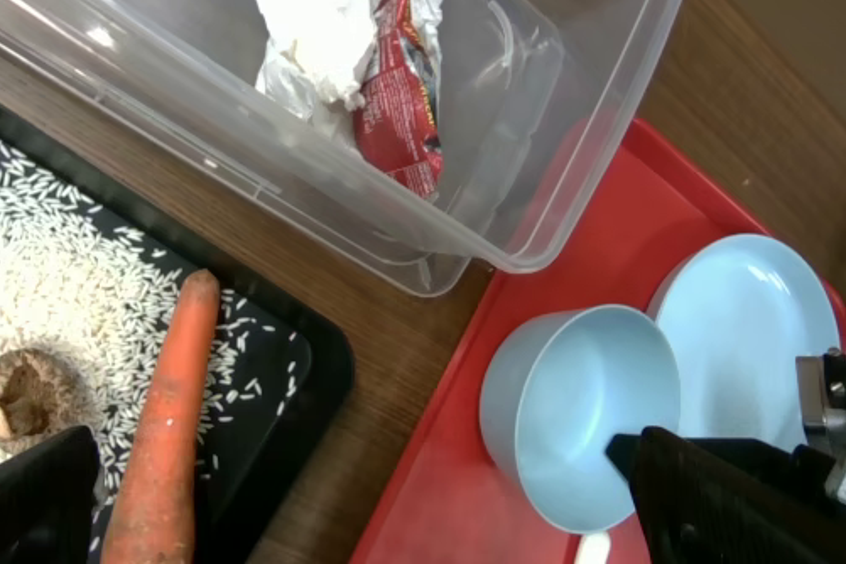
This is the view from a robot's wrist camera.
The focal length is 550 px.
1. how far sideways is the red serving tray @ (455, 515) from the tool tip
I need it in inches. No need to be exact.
2 to the right
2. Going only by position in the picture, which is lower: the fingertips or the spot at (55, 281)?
the fingertips
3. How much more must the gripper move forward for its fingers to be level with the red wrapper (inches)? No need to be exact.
7
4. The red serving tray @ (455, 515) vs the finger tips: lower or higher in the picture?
lower
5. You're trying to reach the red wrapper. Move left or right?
right
